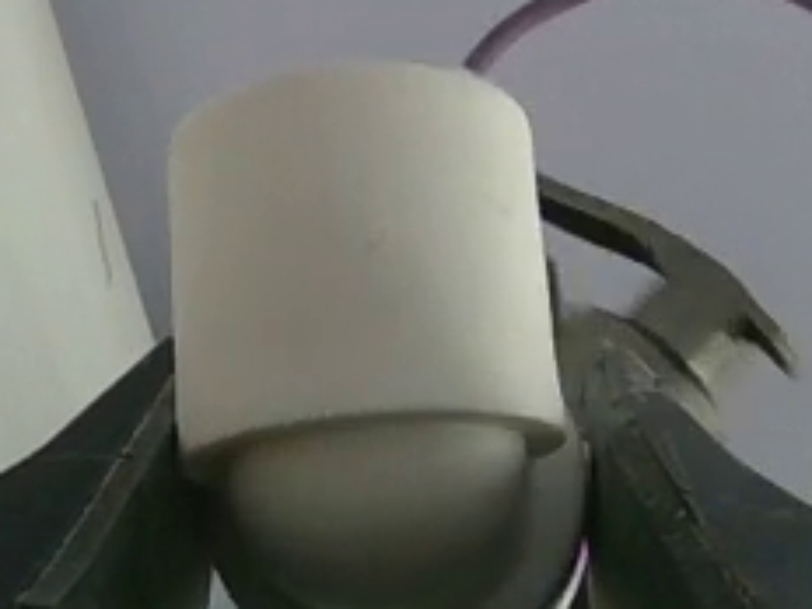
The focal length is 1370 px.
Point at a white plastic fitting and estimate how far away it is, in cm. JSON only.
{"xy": [362, 309], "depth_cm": 11.9}
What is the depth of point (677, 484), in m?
0.10
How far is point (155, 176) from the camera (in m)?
0.83
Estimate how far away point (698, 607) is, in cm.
8.6
